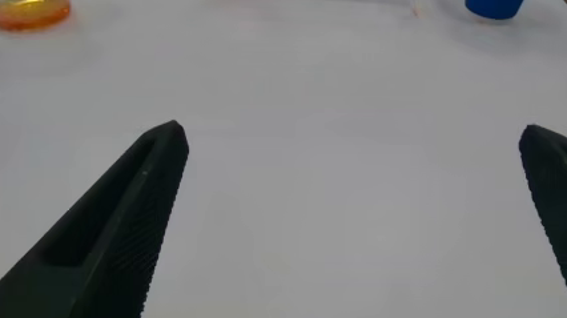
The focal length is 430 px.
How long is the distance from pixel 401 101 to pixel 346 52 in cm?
8.8

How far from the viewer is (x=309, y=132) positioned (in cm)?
33.9

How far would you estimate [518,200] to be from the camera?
11.35 inches

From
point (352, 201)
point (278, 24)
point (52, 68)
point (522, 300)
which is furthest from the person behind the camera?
point (278, 24)

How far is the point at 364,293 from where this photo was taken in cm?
24.3

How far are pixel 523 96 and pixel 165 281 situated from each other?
33.3cm

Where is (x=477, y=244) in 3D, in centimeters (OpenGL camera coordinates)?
(12.3, -5.4, -26.4)

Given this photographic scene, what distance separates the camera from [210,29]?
0.450m

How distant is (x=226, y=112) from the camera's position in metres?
0.356

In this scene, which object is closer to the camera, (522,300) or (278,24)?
(522,300)

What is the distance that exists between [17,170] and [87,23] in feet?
0.685

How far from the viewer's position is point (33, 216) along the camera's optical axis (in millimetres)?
282

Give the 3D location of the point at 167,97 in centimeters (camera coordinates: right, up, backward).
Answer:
(-9.6, 5.1, -36.9)

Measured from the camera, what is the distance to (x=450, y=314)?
0.232m

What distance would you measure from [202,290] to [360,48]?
0.286m

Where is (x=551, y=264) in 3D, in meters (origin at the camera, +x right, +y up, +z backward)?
(0.165, -0.065, -0.252)

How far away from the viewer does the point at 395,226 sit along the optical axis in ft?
0.900

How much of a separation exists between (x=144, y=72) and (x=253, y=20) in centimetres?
13.5

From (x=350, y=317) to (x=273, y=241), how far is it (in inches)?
2.58

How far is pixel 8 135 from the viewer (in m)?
0.336

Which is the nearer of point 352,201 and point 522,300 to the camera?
point 522,300

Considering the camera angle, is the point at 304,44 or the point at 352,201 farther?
the point at 304,44

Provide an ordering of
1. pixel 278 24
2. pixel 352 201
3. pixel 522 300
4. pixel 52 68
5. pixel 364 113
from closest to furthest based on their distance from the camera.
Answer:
pixel 522 300
pixel 352 201
pixel 364 113
pixel 52 68
pixel 278 24
